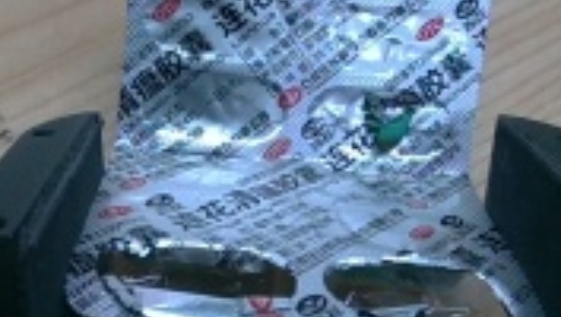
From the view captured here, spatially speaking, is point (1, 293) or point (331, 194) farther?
point (331, 194)

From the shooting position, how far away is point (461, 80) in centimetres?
9.9

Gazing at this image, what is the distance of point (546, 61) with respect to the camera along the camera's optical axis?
13.7 cm

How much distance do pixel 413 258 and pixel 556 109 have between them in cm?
6.7

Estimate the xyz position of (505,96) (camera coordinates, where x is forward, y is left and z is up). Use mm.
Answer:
(132, -42, 12)

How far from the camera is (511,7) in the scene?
0.142 meters

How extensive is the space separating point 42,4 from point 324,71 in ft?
0.201

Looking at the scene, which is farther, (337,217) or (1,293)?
(337,217)

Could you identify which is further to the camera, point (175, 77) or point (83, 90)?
point (83, 90)

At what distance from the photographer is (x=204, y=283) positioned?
3.00 inches

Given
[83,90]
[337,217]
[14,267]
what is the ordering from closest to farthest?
[14,267]
[337,217]
[83,90]

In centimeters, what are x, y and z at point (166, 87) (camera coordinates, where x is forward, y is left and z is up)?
(9.5, 1.6, 1.0)

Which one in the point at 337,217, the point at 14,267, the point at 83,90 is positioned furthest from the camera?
the point at 83,90

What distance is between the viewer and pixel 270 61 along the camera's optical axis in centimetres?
9.6

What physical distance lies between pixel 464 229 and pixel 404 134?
17 mm

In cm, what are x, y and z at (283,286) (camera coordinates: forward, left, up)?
(7.5, 0.0, -1.4)

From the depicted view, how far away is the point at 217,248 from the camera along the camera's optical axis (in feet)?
0.254

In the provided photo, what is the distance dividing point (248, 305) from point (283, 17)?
41 mm

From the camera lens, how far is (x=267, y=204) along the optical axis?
3.42 inches

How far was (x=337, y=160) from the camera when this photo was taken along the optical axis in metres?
0.098

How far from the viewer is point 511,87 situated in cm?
13.3

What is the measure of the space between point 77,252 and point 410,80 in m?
0.051
